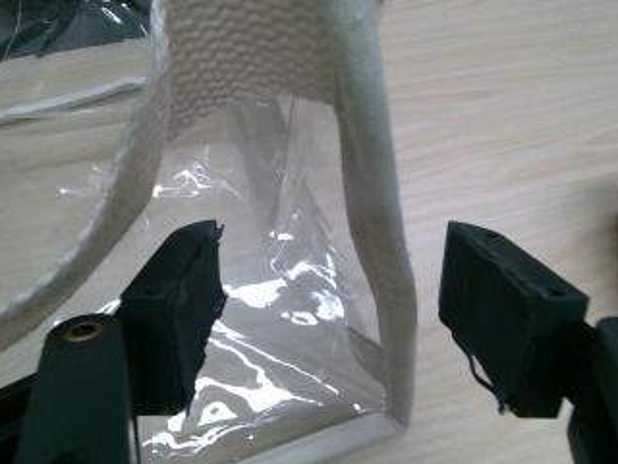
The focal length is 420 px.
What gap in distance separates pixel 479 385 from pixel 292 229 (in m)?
0.119

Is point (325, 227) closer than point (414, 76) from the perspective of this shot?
Yes

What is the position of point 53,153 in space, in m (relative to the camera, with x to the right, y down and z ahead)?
(-0.160, -0.049, 0.255)

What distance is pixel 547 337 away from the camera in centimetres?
7.3

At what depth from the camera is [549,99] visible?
0.942ft

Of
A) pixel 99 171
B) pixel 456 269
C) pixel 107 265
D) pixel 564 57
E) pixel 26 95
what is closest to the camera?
pixel 456 269

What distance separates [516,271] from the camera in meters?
0.081

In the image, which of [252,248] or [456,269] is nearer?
[456,269]

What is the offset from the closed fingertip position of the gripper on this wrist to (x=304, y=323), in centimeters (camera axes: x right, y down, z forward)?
(-0.8, 3.8, 9.2)

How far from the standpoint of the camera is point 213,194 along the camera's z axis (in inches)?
9.55

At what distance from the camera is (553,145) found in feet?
0.876

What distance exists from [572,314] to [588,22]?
35.9 cm

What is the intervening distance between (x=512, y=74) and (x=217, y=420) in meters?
0.293

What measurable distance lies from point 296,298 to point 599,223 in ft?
0.577

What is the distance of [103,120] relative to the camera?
27.0 cm

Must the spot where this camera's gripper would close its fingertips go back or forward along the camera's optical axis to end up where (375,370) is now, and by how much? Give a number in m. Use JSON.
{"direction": "forward", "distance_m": 0.082}

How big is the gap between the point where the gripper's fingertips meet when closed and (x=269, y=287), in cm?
10.7

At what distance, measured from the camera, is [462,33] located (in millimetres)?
322

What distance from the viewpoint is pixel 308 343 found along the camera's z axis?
0.201 metres

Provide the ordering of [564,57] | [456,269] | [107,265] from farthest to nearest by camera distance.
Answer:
[564,57], [107,265], [456,269]

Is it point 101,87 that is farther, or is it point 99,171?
point 101,87

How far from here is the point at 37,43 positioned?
30.5cm

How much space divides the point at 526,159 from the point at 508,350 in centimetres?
21.6

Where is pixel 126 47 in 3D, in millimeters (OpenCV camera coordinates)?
(-136, -138, 307)

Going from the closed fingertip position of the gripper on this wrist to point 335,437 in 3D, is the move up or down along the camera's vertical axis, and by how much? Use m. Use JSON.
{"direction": "down", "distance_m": 0.080}

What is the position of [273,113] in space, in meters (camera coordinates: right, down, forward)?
(-0.024, -0.078, 0.277)

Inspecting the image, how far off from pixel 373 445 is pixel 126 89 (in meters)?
0.266
